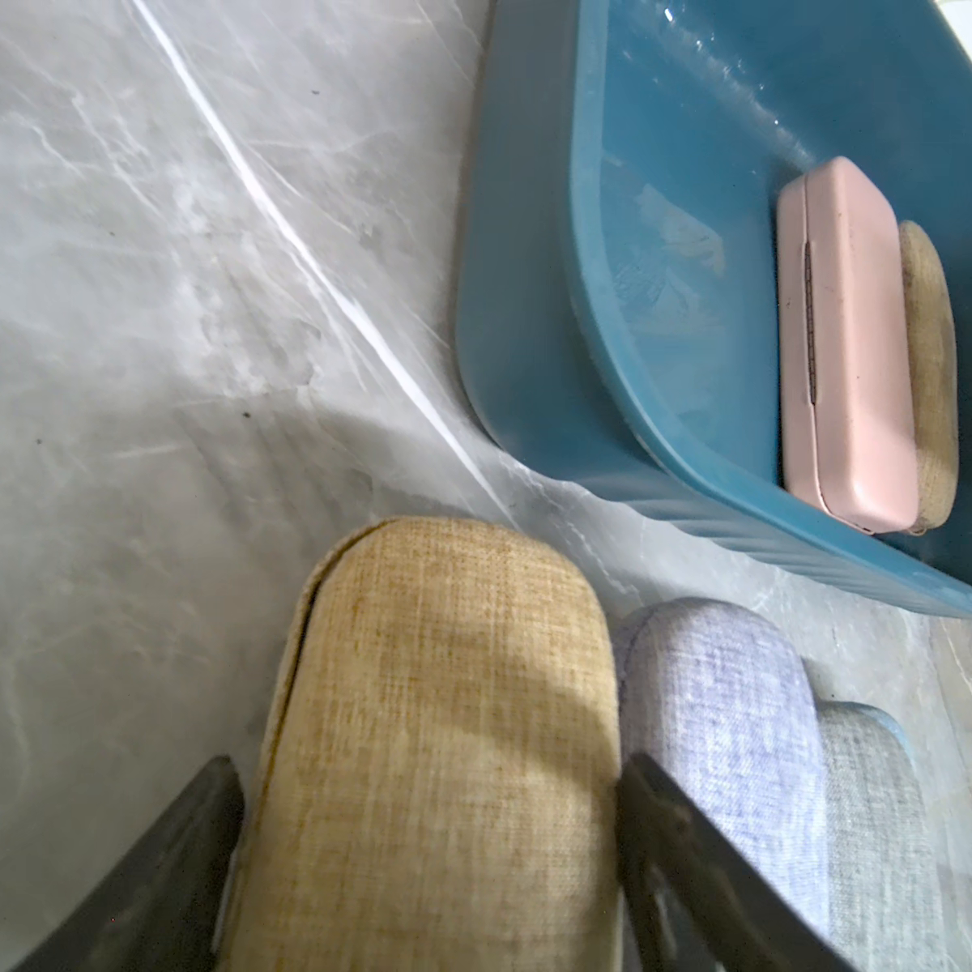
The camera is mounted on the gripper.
Which side would I find the pink case at column 849, row 440 on relative to my fingers, left or right? Tell me briefly.
Easy: right.
Moving forward 400 millimetres along where it's aimed, does the hand stay short of the pink case at column 849, row 440? Yes or no?
no
